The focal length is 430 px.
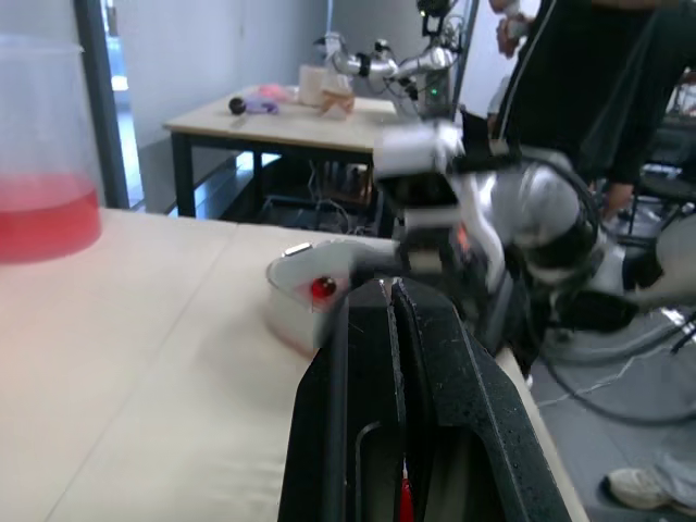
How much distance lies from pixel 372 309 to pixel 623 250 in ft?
1.268

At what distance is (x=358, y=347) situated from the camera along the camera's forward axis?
0.221 ft

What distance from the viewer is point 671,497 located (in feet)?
3.772

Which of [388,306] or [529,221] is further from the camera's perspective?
[529,221]

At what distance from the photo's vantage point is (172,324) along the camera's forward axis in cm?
47.7

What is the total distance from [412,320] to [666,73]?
1206mm

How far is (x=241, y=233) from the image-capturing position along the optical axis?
0.703 m

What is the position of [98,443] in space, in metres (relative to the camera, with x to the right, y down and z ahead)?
(-0.201, 0.142, 0.338)

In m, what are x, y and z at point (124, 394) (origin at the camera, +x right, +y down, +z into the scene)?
(-0.204, 0.118, 0.383)

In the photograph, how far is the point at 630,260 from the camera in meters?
0.372

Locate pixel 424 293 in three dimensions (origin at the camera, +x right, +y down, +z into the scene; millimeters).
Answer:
(13, 6, 81)

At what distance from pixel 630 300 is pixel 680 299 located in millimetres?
35

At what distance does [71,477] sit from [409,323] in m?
0.351

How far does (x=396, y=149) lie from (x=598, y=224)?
0.194 metres

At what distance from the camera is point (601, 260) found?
1.174ft

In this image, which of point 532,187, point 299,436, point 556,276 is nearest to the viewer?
point 299,436

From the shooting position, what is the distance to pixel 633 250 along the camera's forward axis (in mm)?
381

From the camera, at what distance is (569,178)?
0.321m

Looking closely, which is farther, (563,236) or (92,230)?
(92,230)

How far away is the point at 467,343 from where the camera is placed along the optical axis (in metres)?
0.069

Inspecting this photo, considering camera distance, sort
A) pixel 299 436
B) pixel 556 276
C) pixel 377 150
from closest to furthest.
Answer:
pixel 299 436
pixel 377 150
pixel 556 276

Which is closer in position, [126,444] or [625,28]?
[126,444]
